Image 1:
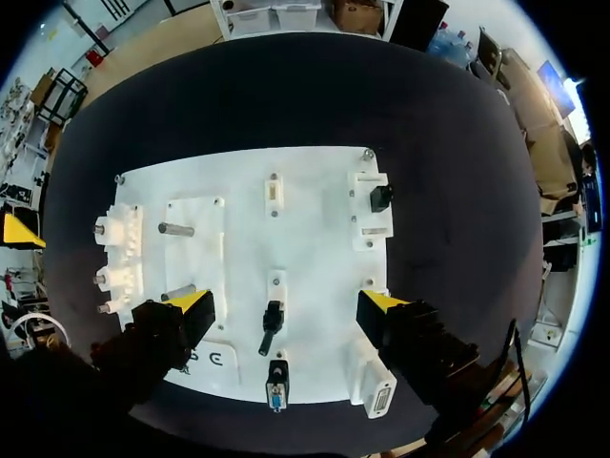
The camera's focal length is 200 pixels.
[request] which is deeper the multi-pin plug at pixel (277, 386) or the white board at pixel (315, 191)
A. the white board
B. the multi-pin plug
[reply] A. the white board
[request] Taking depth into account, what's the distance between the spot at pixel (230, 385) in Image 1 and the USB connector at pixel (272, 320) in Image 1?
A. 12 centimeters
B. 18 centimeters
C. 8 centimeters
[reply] A. 12 centimeters
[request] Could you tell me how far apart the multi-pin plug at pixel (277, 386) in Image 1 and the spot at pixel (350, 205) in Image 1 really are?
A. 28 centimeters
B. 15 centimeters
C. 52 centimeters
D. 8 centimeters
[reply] B. 15 centimeters
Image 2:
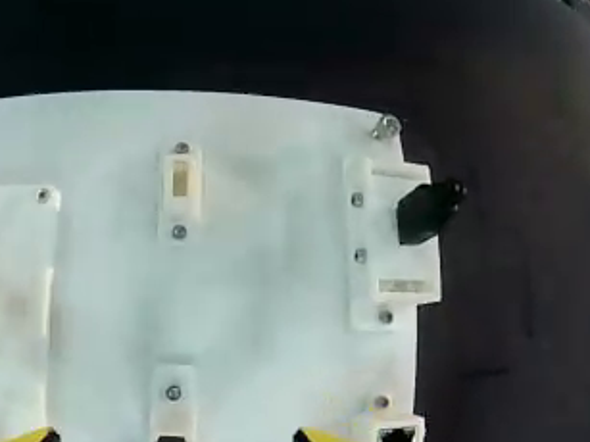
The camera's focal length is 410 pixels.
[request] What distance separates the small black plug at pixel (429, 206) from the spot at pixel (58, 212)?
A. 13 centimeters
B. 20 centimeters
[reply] A. 13 centimeters
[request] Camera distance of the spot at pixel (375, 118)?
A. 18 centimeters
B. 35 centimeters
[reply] A. 18 centimeters
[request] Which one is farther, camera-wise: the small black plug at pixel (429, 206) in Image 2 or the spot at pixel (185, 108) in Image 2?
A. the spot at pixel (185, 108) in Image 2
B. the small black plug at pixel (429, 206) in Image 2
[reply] A. the spot at pixel (185, 108) in Image 2
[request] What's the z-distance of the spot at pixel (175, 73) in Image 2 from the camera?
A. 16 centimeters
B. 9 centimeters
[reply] A. 16 centimeters
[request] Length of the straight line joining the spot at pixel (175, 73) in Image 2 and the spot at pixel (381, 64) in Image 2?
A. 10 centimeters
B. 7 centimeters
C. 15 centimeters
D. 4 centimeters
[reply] A. 10 centimeters
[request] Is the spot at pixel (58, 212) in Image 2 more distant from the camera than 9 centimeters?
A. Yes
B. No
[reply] A. Yes
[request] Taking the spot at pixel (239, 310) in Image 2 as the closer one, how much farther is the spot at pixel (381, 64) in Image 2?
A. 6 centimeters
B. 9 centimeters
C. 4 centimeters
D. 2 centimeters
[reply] A. 6 centimeters
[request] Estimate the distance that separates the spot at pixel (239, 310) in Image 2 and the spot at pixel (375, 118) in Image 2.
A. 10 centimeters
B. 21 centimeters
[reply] A. 10 centimeters
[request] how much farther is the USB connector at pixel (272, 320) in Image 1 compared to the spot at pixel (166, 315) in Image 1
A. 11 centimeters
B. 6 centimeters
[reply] B. 6 centimeters
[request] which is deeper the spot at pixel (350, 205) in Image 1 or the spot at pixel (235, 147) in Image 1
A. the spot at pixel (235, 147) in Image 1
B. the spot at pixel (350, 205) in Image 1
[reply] A. the spot at pixel (235, 147) in Image 1
